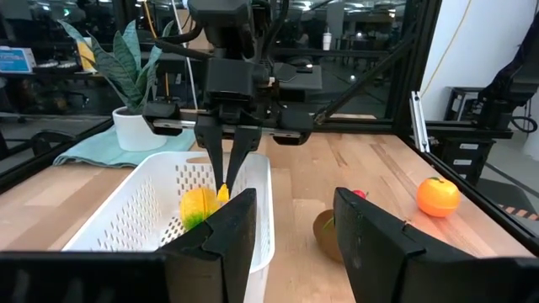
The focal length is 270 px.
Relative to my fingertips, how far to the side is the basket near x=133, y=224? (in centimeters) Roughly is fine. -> 15 cm left, approximately.
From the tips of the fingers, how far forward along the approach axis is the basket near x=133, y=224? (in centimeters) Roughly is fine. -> It's 13 cm.
